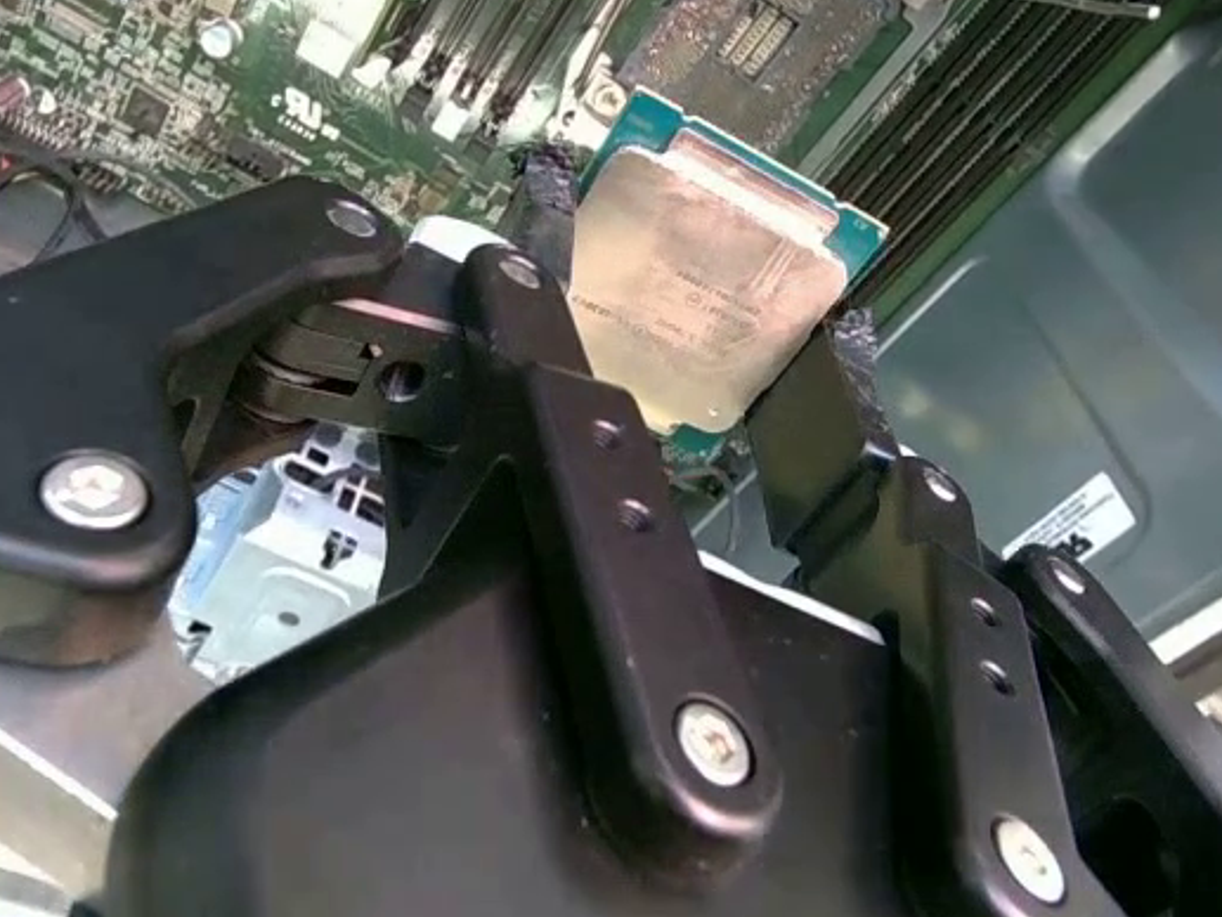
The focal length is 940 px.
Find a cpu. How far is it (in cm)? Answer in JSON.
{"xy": [705, 280], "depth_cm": 14.2}
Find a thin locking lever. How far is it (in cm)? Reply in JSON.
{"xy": [1062, 1], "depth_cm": 24.0}
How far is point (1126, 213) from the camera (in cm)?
23.5
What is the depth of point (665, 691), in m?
0.063
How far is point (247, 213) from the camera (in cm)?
9.5
